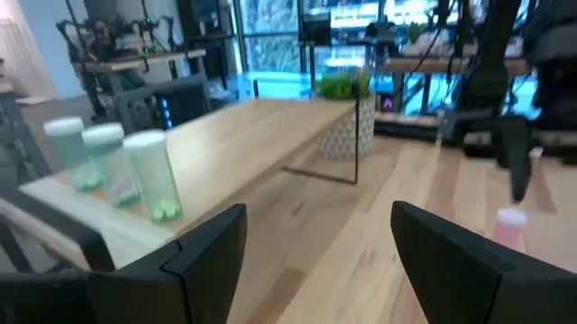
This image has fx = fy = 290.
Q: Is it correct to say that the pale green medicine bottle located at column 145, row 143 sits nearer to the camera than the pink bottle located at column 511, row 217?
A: yes
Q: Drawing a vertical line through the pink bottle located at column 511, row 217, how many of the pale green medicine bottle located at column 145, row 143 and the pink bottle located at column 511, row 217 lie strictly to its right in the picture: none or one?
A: none
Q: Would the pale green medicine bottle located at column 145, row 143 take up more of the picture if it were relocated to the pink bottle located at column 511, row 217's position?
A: no
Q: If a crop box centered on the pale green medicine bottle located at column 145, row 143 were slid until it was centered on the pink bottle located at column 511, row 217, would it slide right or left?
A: right
